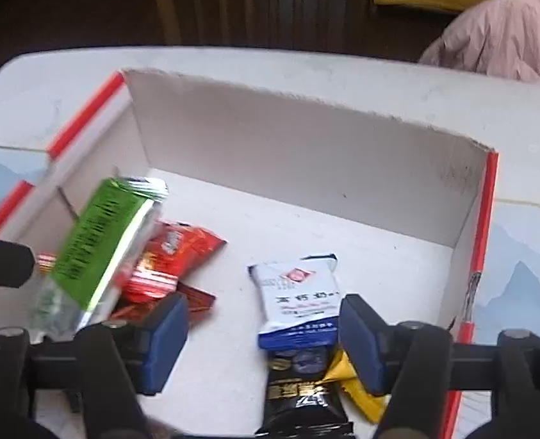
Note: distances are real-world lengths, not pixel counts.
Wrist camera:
Distance from the spot at pixel (47,418) to the spot at pixel (326,209)? Tell me briefly.
Best guess: 10.4 inches.
which is nearer, the spot at pixel (47,418) or the spot at pixel (446,257)
Tell me briefly.
The spot at pixel (47,418).
Measure the spot at pixel (446,257) to the spot at pixel (450,135), straight line. Answer in a sentence.
They're about 4.3 inches apart.
More than 20 inches between the camera and the spot at pixel (450,135)? Yes or no?
no
